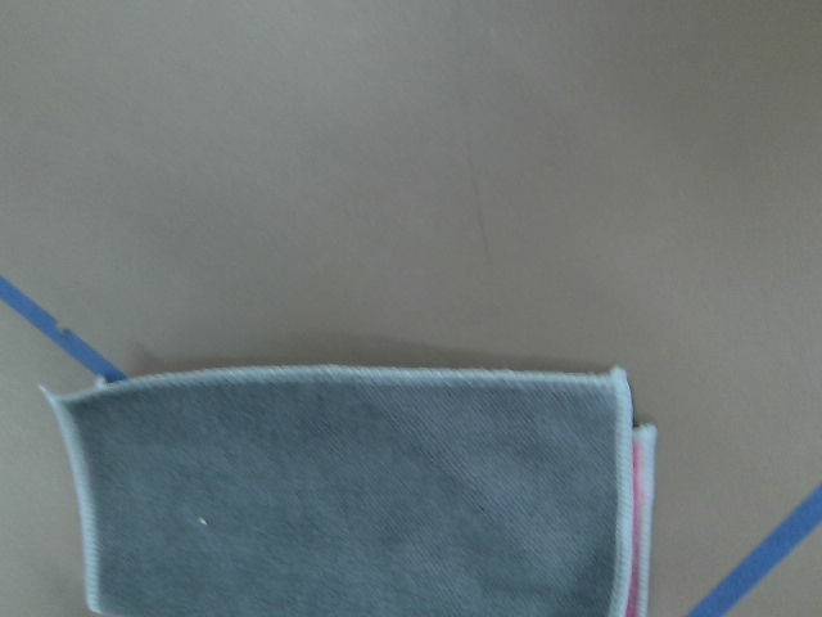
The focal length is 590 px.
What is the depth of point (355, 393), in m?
0.246
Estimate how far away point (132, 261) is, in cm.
26.3
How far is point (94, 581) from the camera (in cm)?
29.7
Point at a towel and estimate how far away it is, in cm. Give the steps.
Location: (289, 491)
Edges: (77, 491), (651, 491)
Apparent span = 651 - 77 = 574 px
Real span: about 26.3 cm
Distance from the camera = focal length * real span / apparent span = 590 * 26.3 / 574 = 27.0 cm
